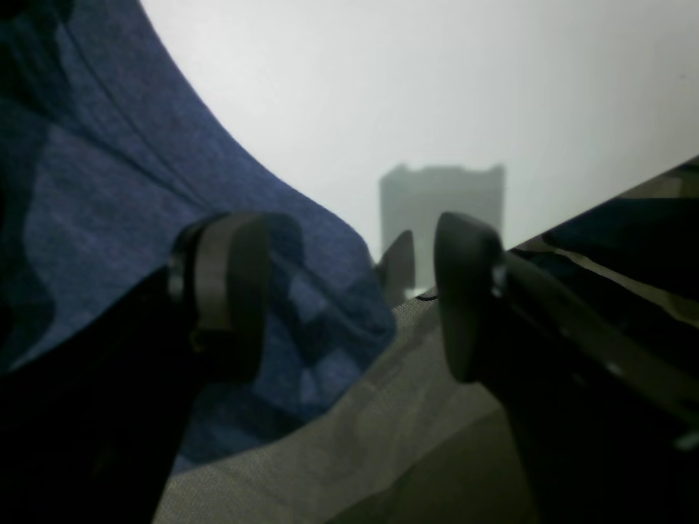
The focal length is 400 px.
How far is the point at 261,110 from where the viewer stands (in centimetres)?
11.9

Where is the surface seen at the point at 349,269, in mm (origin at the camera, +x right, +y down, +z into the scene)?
(0, 2, 123)

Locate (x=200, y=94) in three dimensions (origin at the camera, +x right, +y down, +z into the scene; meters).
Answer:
(-0.042, -0.048, 0.116)

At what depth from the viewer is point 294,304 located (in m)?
0.121

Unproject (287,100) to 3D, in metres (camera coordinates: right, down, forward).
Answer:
(-0.018, -0.047, 0.118)

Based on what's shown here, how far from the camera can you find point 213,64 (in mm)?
114

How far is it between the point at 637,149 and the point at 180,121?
0.487ft

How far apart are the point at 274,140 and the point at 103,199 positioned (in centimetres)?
4.9

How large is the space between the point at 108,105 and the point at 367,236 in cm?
8.2

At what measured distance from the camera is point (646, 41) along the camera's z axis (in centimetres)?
12.1

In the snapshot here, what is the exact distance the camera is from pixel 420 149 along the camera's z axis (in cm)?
12.6

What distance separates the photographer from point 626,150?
13.2 centimetres

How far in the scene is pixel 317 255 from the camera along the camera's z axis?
12.4 centimetres

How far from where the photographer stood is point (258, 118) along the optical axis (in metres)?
0.119

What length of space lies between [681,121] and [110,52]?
179 mm

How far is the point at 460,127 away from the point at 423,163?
0.016 metres

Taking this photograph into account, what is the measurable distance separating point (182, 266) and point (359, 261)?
0.200 ft

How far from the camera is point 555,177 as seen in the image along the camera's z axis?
0.435ft
